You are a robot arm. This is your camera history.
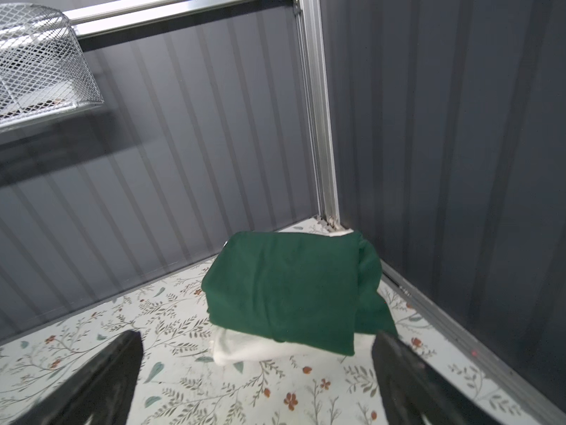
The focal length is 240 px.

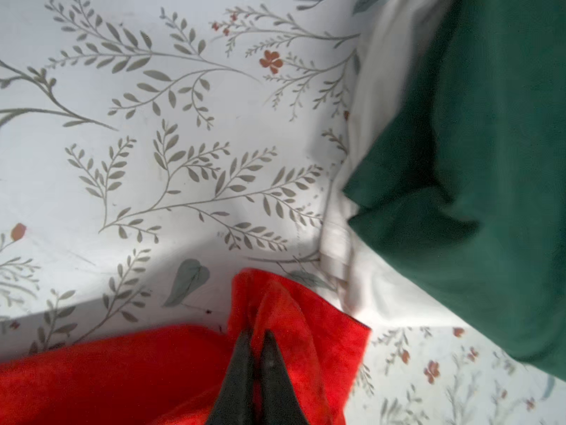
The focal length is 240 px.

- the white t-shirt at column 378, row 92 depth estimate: 0.150 metres
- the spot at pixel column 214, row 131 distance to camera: 0.144 metres
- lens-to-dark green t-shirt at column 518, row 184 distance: 0.116 metres
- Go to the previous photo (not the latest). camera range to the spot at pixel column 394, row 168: 0.392 metres
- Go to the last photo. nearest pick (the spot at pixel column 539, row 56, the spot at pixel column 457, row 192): the spot at pixel column 457, row 192
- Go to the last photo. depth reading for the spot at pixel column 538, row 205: 0.123 metres
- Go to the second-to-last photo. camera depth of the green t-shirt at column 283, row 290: 0.336 metres
